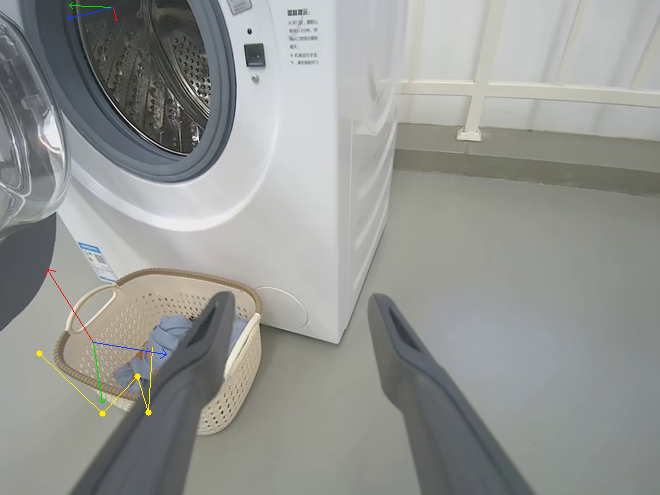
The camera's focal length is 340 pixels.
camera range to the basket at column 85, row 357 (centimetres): 47.8
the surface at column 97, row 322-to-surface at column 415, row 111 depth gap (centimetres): 67.2
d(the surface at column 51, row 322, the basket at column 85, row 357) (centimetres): 26.2
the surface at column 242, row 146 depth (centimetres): 41.1
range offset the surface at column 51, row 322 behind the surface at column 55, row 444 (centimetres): 19.4
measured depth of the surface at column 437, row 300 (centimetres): 68.3
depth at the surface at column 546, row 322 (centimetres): 63.3
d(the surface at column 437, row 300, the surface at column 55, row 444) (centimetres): 67.5
